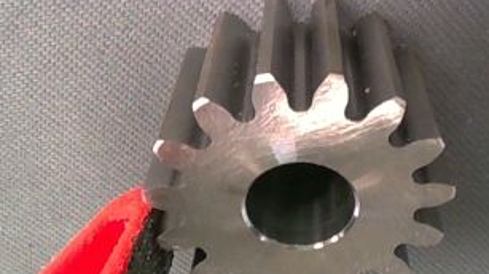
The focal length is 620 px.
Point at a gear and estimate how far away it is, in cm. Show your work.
Position in the image: (297, 144)
Edges: (166, 112), (452, 193)
Apparent span = sqrt((452 - 166)^2 + (193 - 112)^2) = 297 px
Real span: about 3.8 cm
Distance = focal length * real span / apparent span = 620 * 3.8 / 297 = 7.9 cm
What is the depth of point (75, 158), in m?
0.108
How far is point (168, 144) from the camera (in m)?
0.074
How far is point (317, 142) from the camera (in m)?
0.075
